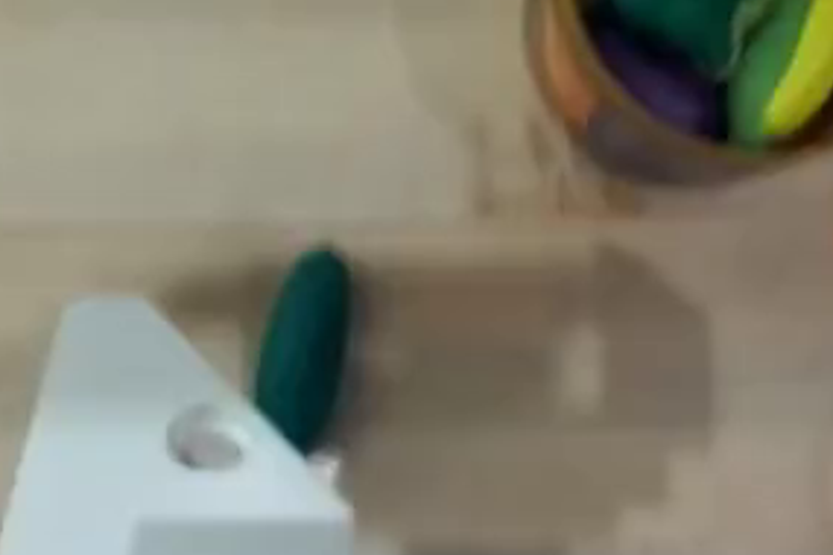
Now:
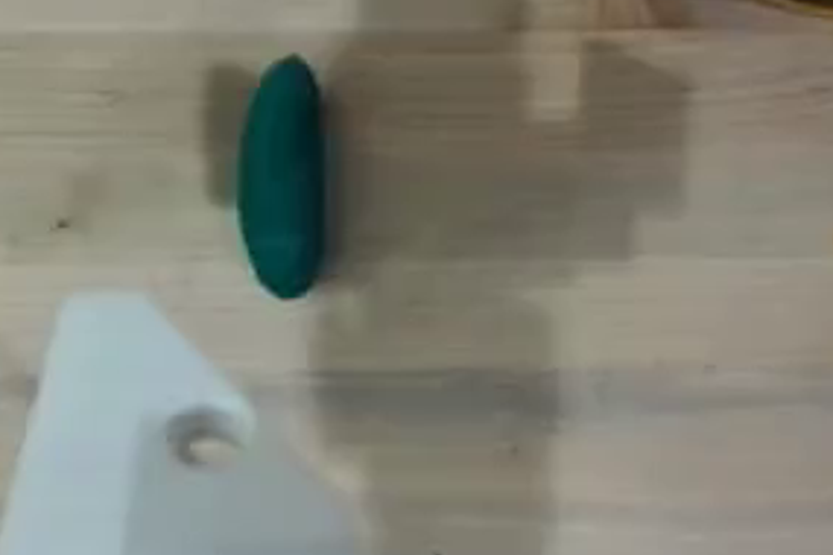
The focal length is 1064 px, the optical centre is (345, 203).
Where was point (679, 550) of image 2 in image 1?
out of view
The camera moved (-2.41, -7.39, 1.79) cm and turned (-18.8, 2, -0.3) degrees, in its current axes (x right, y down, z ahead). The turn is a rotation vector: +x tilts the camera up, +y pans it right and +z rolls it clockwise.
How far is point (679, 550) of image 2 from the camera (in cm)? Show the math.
Match in image 1: out of view, so can't triangulate
Depth ≈ 44.5 cm
